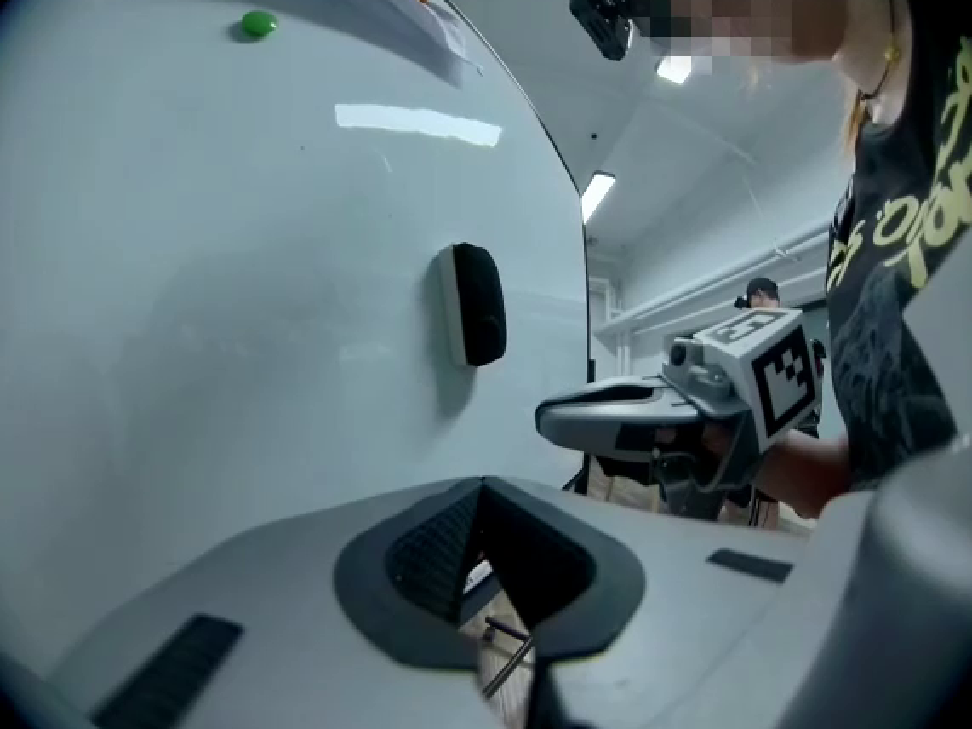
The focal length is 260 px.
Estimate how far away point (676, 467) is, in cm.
14.6
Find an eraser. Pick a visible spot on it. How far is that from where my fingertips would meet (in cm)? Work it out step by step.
Where the fingertips would meet: pixel (491, 472), depth ≈ 11.0 cm
Eraser: pixel (472, 304), depth ≈ 20.3 cm
Ahead = object depth − fingertip depth = 20.3 − 11.0 = 9.3 cm
Right of the fingertips ≈ -0.9 cm
Down from the fingertips ≈ -9.4 cm
Straight-line distance = √(ahead² + right² + down²) = √(9.3² + (-0.9)² + (-9.4)²) = 13.3 cm
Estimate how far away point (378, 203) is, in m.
0.169
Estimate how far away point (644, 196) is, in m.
2.326
